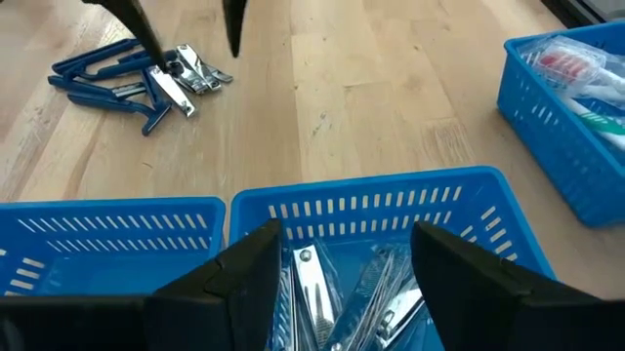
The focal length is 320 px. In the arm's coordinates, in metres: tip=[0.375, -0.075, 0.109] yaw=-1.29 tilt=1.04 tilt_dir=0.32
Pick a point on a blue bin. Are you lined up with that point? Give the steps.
Blue bin: pixel (580, 160)
Where the gripper would land if lowered vertically: (344, 312)
Error right in the picture ≈ 0.154 m
Error up in the picture ≈ 0.080 m
Picture right, in the arm's axes = (cos(yaw), sin(yaw)) = (cos(-1.29), sin(-1.29)) = (0.277, -0.961)
Picture up, in the arm's axes = (-sin(yaw), cos(yaw)) = (0.961, 0.277)
Move = error right · picture right + error up · picture up = 0.154 · (0.277, -0.961) + 0.080 · (0.961, 0.277) = (0.120, -0.126) m
Goal = tip + move = (0.375, -0.075) + (0.120, -0.126) = (0.495, -0.201) m
Distance to move = √(0.120² + (-0.126)²) = 0.174 m
Lined up (within 0.02 m)? 0.174 ≥ 0.02, so no
